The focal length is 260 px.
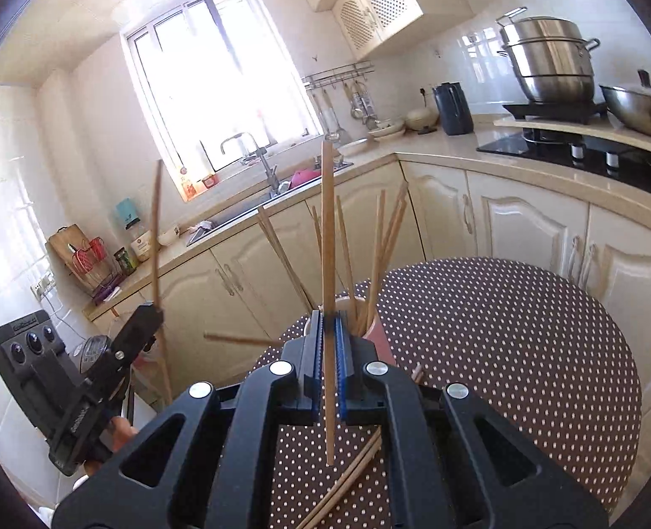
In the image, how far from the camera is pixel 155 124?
1.125 metres

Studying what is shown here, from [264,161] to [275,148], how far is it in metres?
0.224

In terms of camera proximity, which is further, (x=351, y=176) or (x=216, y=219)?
(x=216, y=219)

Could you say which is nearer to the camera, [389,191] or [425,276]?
[425,276]

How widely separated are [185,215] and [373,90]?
134.5 centimetres

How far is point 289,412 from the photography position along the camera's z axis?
73 mm

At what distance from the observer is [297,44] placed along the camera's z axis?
1087 millimetres

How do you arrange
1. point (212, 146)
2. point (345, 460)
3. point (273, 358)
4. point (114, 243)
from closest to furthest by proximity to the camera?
point (345, 460) → point (273, 358) → point (114, 243) → point (212, 146)

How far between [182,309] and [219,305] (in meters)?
0.177

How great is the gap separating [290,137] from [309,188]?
69.2 cm

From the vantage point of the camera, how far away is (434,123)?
3.944 feet

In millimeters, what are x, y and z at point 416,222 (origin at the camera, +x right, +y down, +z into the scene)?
(408, -185, 1104)

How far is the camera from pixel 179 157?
1.292 m

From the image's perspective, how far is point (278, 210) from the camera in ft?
3.098

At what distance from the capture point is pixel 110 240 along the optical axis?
3.510 ft

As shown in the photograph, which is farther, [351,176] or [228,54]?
[228,54]

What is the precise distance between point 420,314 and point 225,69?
5.360 feet

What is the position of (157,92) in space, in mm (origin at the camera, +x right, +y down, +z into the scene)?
(-1043, -1040, 1075)

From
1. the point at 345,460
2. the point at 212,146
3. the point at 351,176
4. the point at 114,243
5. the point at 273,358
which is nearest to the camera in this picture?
the point at 345,460

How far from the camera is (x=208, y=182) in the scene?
1.353 meters

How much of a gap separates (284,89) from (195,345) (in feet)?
4.899

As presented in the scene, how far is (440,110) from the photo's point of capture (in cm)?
85.1

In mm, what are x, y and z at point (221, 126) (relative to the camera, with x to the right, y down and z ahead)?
(-622, -806, 1295)
